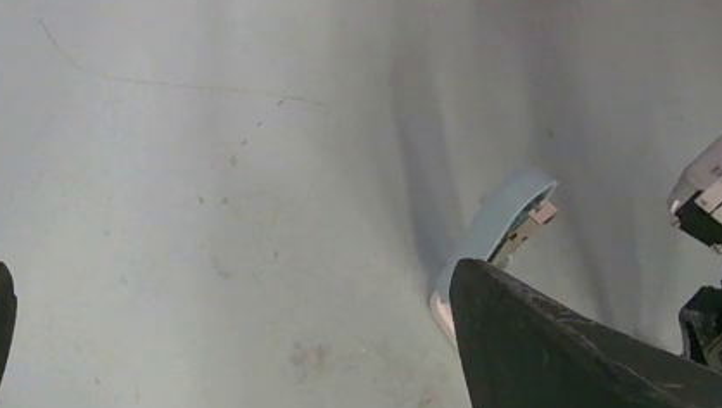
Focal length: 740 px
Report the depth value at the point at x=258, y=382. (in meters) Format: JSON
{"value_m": 0.37}
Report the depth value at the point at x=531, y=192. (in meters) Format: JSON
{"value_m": 0.43}
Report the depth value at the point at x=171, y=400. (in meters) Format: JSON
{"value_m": 0.35}
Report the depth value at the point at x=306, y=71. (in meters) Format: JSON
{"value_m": 0.43}
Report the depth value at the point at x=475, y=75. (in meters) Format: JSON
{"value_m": 0.48}
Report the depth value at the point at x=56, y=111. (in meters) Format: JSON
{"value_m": 0.36}
